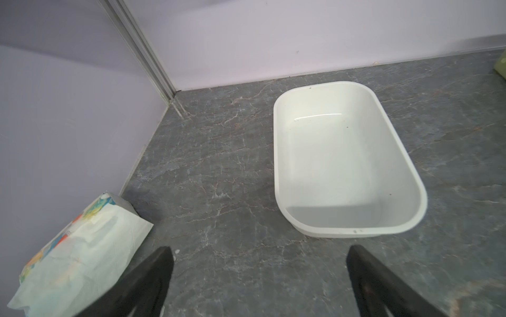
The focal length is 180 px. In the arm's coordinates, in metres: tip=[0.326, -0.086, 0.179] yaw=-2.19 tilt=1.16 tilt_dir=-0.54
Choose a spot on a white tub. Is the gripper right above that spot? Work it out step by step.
White tub: at (350, 189)
Going straight down, the gripper lands at: (278, 289)
Gap right in the picture ≈ 0.121 m
Gap up in the picture ≈ 0.113 m
Picture right, in the arm's axes = (cos(yaw), sin(yaw)) = (cos(-2.19), sin(-2.19)) = (-0.580, -0.814)
Picture up, in the arm's axes = (-sin(yaw), cos(yaw)) = (0.814, -0.580)
Move = gap right × picture right + gap up × picture up = 0.121 × (-0.580, -0.814) + 0.113 × (0.814, -0.580) = (0.022, -0.164) m
Target = tip + move = (0.326, -0.086) + (0.022, -0.164) = (0.348, -0.250) m
Distance to move = √(0.022² + (-0.164)²) = 0.165 m
Lined up (within 0.02 m)? 0.165 ≥ 0.02, so no
